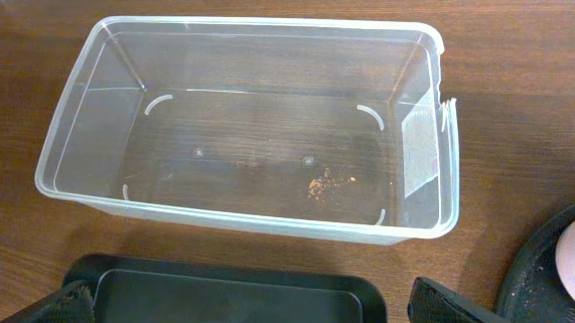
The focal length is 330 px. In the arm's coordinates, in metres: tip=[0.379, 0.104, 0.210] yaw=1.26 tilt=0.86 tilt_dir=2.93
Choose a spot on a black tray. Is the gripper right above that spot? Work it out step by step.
Black tray: pixel (182, 312)
Spot straight below the gripper: (279, 313)
Offset right in the image ≈ -0.088 m
Offset up in the image ≈ -0.001 m
Image right, in the arm's axes = (cos(yaw), sin(yaw)) = (cos(1.26), sin(1.26)) = (0.306, 0.952)
Image up, in the arm's axes = (-sin(yaw), cos(yaw)) = (-0.952, 0.306)
Move = offset right · image right + offset up · image up = -0.088 · (0.306, 0.952) + (-0.001) · (-0.952, 0.306) = (-0.026, -0.084) m
Goal = tip + move = (0.379, 0.104) + (-0.026, -0.084) = (0.353, 0.020) m
Length of the move = √((-0.026)² + (-0.084)²) = 0.088 m
Lined up (within 0.02 m)? 0.088 ≥ 0.02, so no
